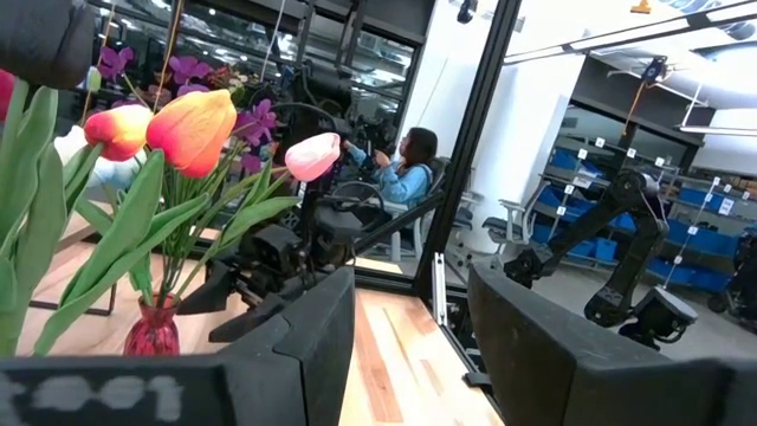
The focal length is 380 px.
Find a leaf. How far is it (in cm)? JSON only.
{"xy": [43, 228], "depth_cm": 19.4}
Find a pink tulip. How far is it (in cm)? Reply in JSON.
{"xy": [311, 157], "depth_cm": 31.6}
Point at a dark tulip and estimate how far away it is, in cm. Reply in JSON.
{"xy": [45, 25], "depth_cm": 15.8}
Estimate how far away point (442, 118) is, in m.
4.566
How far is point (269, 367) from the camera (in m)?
0.049
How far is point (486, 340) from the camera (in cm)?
9.1
